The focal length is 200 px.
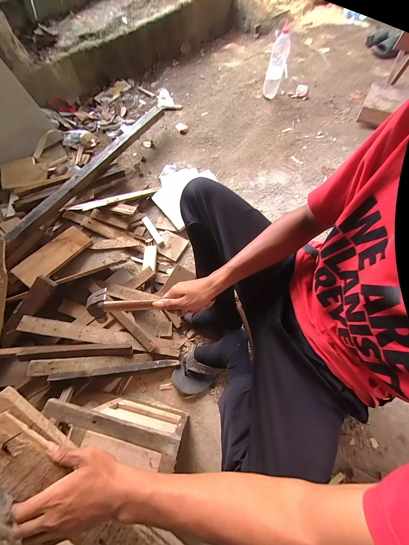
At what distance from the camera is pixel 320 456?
15.07 inches

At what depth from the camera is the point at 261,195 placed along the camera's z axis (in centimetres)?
104.9

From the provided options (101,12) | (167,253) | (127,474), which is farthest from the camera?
(101,12)

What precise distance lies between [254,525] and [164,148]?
1442mm

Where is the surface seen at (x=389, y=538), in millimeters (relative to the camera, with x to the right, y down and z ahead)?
(164, 237, 179)

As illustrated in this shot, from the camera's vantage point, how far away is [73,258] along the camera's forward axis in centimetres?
87.2

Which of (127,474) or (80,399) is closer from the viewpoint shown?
(127,474)

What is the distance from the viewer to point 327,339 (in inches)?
15.60

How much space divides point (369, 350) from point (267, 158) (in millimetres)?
1162

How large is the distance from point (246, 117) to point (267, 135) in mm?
207

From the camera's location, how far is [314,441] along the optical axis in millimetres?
392

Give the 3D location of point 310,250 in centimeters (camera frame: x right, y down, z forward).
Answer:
(25.8, -5.4, 49.1)

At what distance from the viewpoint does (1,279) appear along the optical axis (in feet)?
2.35

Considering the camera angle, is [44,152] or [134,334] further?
[44,152]

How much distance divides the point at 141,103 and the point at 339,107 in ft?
4.29

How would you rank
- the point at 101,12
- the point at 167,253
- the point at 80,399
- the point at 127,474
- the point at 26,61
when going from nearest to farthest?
1. the point at 127,474
2. the point at 80,399
3. the point at 167,253
4. the point at 26,61
5. the point at 101,12

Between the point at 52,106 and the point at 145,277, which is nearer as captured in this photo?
the point at 145,277

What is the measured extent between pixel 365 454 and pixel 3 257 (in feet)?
4.50

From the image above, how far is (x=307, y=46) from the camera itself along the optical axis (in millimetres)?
1642

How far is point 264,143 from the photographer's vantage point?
120.9 centimetres

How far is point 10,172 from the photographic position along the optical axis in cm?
102.7

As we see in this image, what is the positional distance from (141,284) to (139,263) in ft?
0.48

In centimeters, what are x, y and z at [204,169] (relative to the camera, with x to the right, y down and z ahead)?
(-0.1, -57.3, 111.9)
